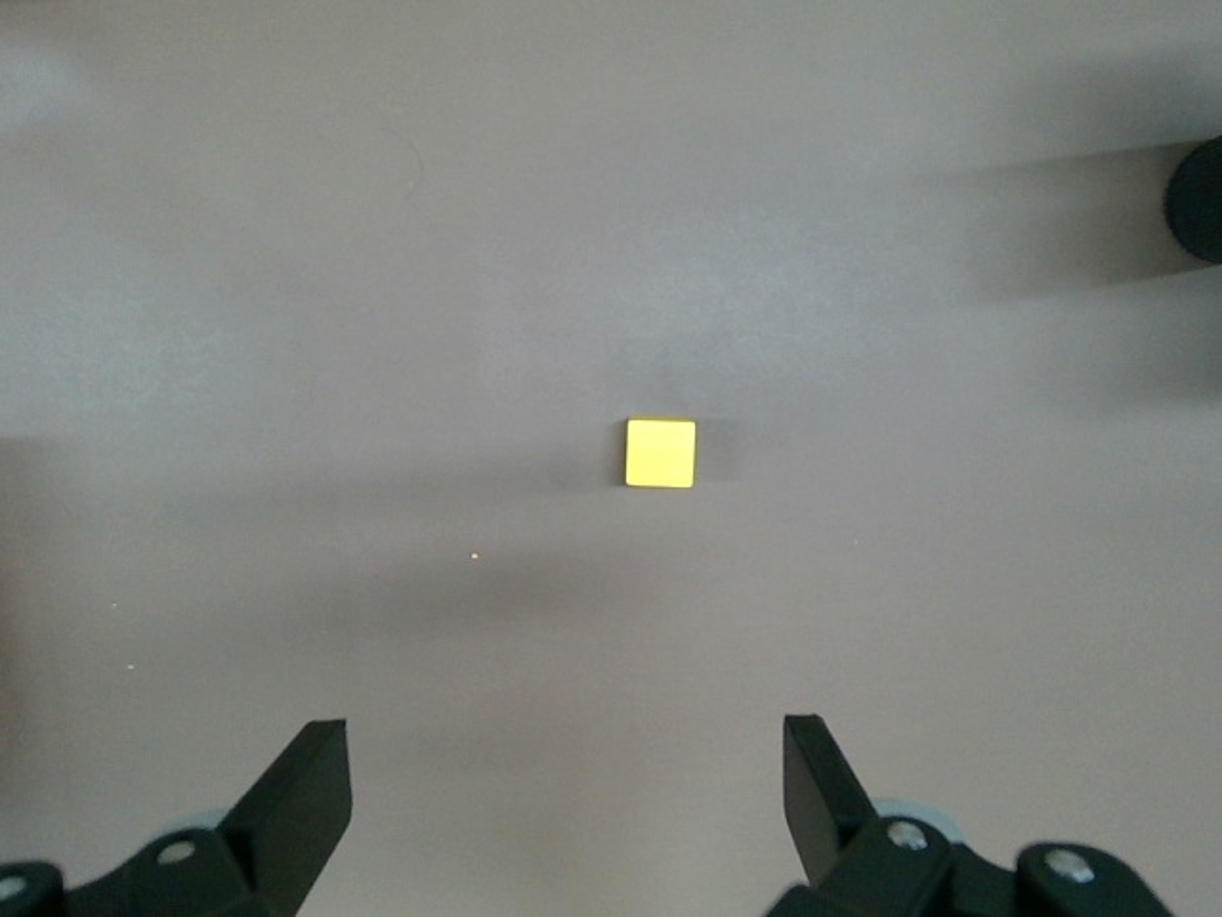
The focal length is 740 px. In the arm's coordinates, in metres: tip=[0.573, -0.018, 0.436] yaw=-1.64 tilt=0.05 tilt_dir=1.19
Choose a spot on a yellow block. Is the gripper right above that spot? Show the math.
Yellow block: at (659, 440)
Going straight down, the gripper lands at: (621, 479)
Gap right in the image ~ 0.030 m
Gap up in the image ~ 0.034 m
Image right, in the arm's axes = (cos(yaw), sin(yaw)) = (cos(-1.64), sin(-1.64)) = (-0.069, -0.998)
Image up, in the arm's axes = (-sin(yaw), cos(yaw)) = (0.998, -0.069)
Move = gap right * image right + gap up * image up = 0.030 * (-0.069, -0.998) + 0.034 * (0.998, -0.069) = (0.032, -0.032) m
Target = tip + move = (0.573, -0.018) + (0.032, -0.032) = (0.605, -0.050) m
Distance to move = sqrt(0.032**2 + (-0.032)**2) = 0.045 m
Lined up (within 0.02 m)? 0.045 >= 0.02, so no
